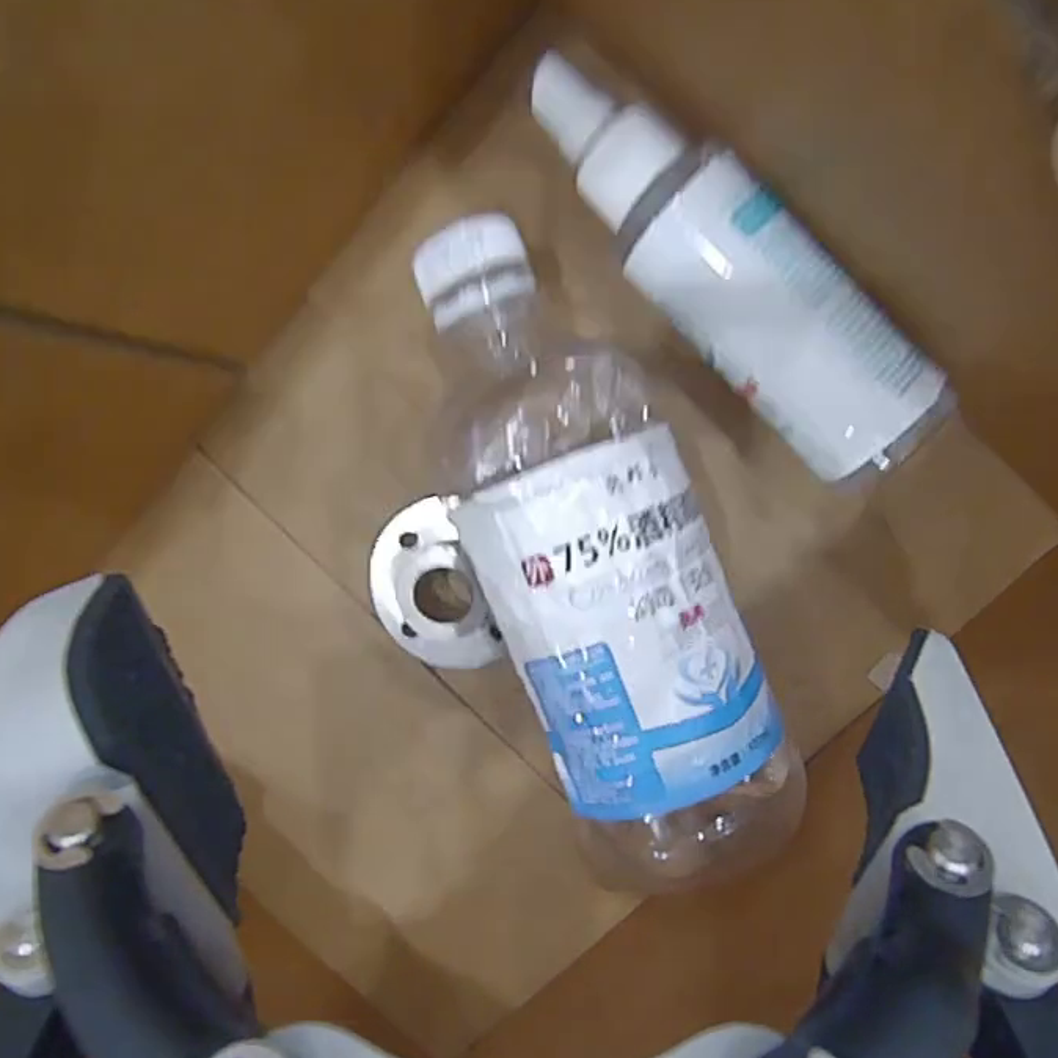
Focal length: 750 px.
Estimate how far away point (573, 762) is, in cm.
19.9
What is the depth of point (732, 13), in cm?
14.9
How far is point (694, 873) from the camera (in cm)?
20.0
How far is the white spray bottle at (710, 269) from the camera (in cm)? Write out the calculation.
Actual span: about 3.9 cm
Edge pixels: (663, 315), (781, 202)
Apparent span = sqrt((781 - 663)^2 + (315 - 202)^2) = 163 px
Distance from the camera = focal length * actual span / apparent span = 750 * 3.9 / 163 = 17.9 cm
